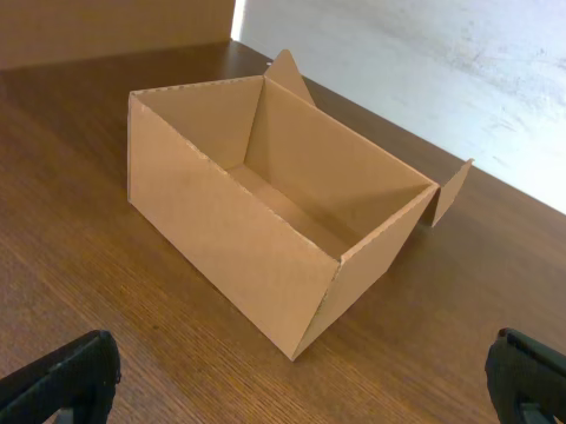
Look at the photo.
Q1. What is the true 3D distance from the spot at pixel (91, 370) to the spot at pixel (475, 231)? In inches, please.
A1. 17.0

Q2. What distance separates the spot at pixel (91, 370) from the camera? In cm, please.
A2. 8.7

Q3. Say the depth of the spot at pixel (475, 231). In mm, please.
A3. 428

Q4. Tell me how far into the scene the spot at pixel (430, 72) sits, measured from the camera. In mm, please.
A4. 554

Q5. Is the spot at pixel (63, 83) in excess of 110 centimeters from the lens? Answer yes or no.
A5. No

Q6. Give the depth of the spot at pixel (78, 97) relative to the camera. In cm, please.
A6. 44.5

